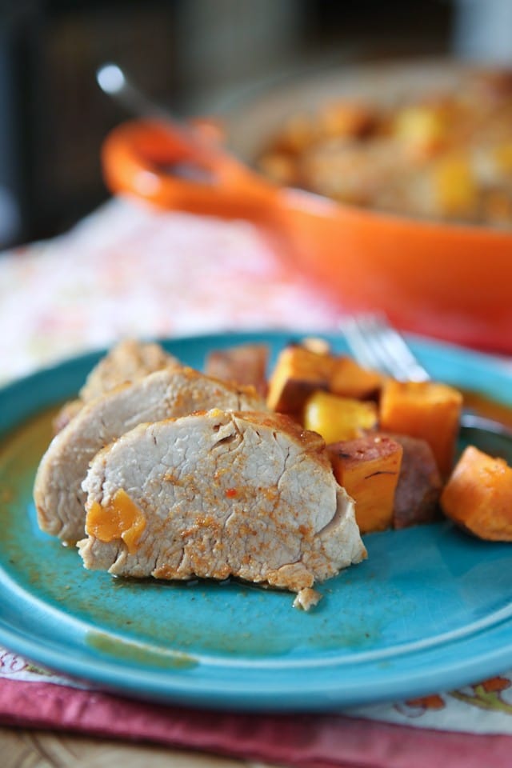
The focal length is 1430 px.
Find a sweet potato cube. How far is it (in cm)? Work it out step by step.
Location: (369, 478)
Edges: (362, 438), (378, 530)
Apparent size = √((378 - 362)² + (530 - 438)²) = 93 px
Actual size ≈ 2.7 cm
Depth = focal length × actual size / apparent size = 1430 × 2.7 / 93 = 41.5 cm
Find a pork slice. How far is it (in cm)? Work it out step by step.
Location: (220, 502)
Edges: (88, 495), (352, 510)
Apparent size = √((352 - 88)² + (510 - 495)²) = 264 px
Actual size ≈ 7.2 cm
Depth = focal length × actual size / apparent size = 1430 × 7.2 / 264 = 39.0 cm
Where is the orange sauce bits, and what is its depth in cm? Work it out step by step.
Location: (116, 521)
Edges: (87, 512), (144, 528)
Apparent size = √((144 - 87)² + (528 - 512)²) = 59 px
Actual size ≈ 1.6 cm
Depth = focal length × actual size / apparent size = 1430 × 1.6 / 59 = 38.8 cm
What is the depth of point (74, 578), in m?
0.393
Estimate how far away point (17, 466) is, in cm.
45.4
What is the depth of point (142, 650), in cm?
36.1
